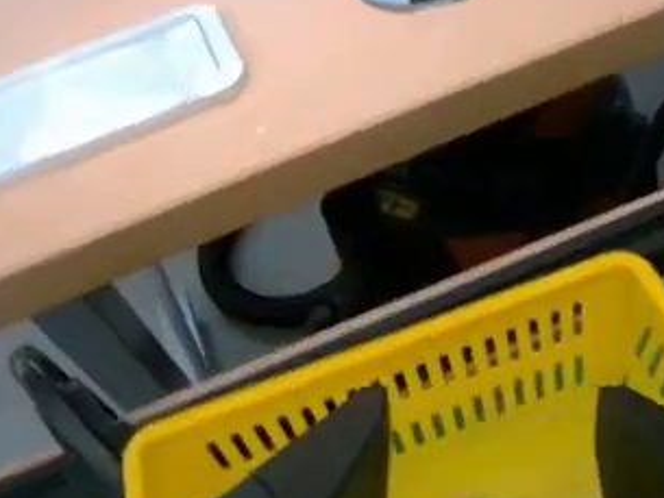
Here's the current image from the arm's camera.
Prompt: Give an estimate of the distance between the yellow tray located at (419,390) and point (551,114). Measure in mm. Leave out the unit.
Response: 684

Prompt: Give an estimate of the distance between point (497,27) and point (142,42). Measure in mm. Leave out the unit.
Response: 185

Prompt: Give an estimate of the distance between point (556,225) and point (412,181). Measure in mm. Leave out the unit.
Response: 182

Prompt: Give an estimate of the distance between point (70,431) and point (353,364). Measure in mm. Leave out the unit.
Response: 103

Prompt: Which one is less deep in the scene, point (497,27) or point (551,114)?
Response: point (497,27)

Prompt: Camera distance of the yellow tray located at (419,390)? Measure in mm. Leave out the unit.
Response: 204

